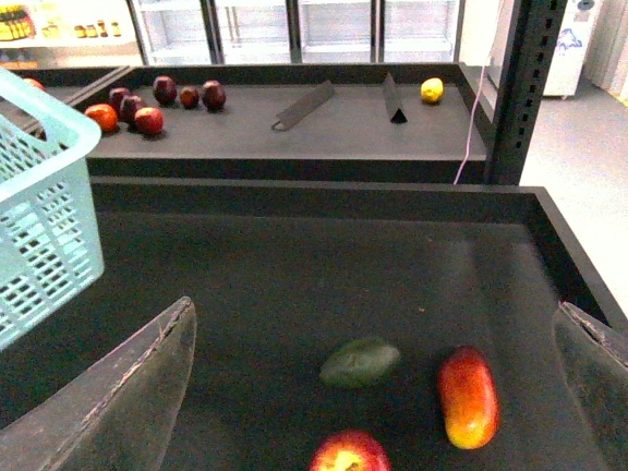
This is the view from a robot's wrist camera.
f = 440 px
1. Could you tell me how far to the left or right the basket at (46, 256) is from the fingers?
A: right: 26.9 cm
B: left: 26.9 cm
B: left: 26.9 cm
2. If the end effector travels 20 cm straight along where it's pointed, does it stop short of the basket at (46, 256)?
A: Yes
B: No
A: Yes
3. What distance lies between the apple at (351, 453) and the tips of the gripper?
A: 7.8 cm
B: 35.9 cm
C: 16.8 cm
D: 3.7 cm
B: 35.9 cm
